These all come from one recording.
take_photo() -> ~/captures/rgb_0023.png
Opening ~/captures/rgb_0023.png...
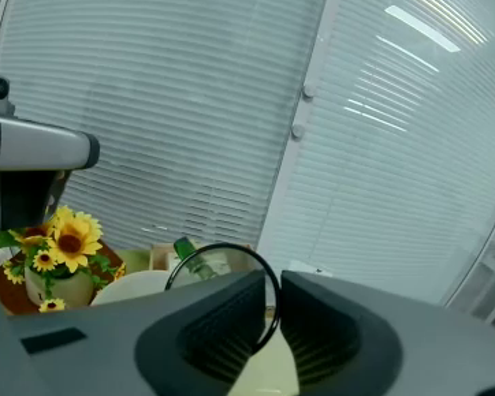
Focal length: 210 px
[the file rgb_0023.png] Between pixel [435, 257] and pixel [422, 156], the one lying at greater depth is pixel [435, 257].
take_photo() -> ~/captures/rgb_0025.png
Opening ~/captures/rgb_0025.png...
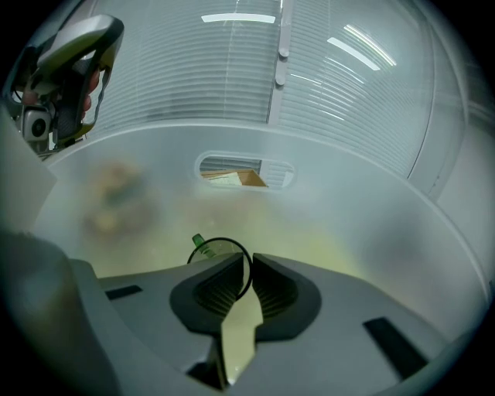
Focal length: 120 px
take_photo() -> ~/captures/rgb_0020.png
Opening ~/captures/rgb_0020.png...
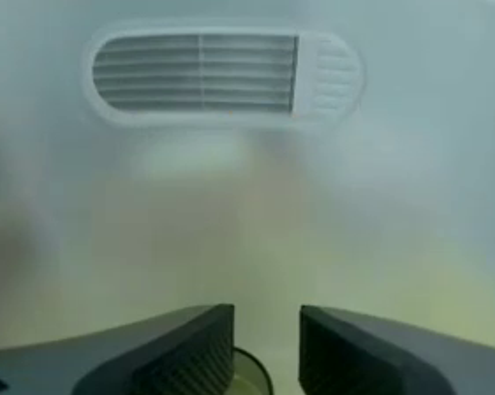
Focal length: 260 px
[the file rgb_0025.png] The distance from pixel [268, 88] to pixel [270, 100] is 40 millimetres.
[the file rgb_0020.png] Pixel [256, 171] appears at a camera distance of 423 millimetres.
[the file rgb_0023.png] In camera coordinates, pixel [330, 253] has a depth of 614 millimetres.
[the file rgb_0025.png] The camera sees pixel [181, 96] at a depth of 300 millimetres.
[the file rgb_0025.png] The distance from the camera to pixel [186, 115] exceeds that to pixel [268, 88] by 44 millimetres.
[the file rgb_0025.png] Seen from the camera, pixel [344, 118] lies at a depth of 321 millimetres.
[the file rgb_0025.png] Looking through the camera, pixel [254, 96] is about 312 millimetres away.
